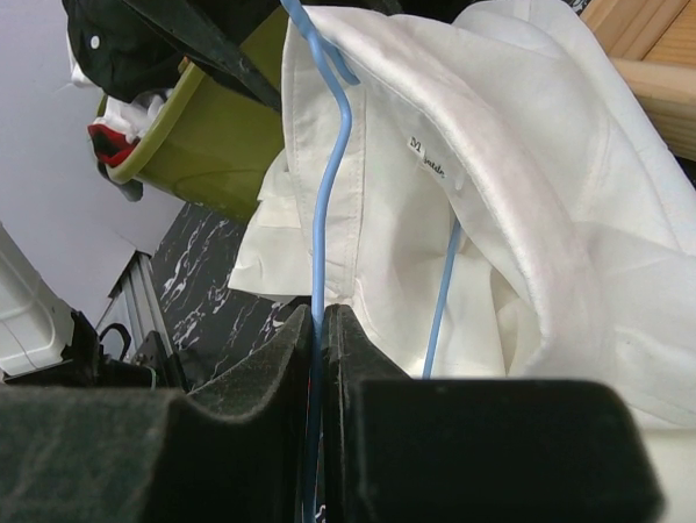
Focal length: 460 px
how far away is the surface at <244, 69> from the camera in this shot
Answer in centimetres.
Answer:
19.9 cm
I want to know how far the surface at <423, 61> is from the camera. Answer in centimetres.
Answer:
15.5 cm
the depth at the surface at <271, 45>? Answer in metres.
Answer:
0.331 m
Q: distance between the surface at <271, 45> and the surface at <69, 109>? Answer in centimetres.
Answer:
44.9 cm
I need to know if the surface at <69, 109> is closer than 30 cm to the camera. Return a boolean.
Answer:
false
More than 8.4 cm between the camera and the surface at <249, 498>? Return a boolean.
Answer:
false
